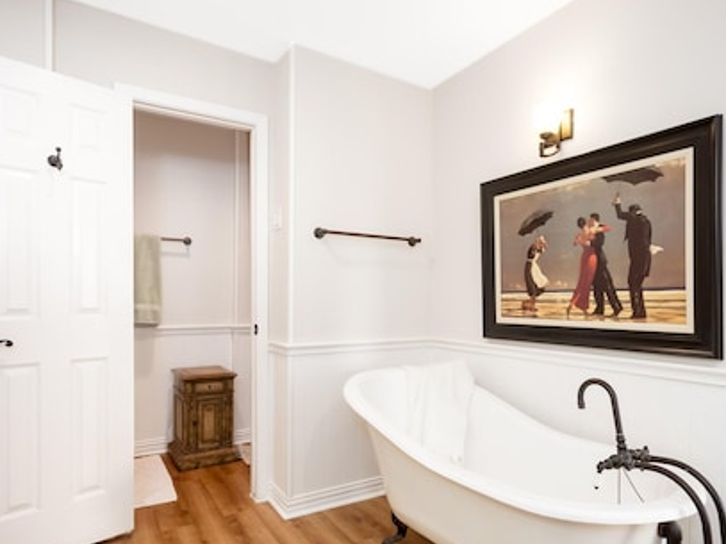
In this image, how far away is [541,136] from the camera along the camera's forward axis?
2.21 metres

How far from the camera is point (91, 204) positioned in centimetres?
223

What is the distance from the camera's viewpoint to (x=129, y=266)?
2294 mm

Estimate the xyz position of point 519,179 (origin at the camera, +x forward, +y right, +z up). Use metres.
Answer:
(2.34, 0.81, 0.47)

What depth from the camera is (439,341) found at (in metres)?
2.89

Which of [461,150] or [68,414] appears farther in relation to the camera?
[461,150]

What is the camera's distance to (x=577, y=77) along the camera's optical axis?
2.11 metres

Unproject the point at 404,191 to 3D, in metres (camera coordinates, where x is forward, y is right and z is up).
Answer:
(2.94, 0.28, 0.49)

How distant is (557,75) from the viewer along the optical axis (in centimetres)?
221

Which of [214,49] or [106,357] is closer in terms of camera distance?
[106,357]

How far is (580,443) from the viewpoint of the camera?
5.66ft

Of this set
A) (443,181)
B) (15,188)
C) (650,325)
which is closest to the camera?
(650,325)

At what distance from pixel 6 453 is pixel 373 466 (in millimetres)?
1744

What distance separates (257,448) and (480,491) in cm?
165

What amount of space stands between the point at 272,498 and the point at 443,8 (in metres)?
2.71

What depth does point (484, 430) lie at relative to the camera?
7.15 ft

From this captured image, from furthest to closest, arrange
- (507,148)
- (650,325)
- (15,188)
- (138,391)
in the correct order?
(138,391) > (507,148) > (15,188) > (650,325)

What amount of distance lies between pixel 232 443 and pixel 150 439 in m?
0.63

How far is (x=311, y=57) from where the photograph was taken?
270 centimetres

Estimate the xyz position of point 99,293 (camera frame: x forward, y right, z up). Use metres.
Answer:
(2.22, -1.18, -0.11)

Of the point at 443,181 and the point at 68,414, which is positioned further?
the point at 443,181

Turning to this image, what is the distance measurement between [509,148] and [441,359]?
1306 millimetres

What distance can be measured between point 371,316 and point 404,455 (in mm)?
1146
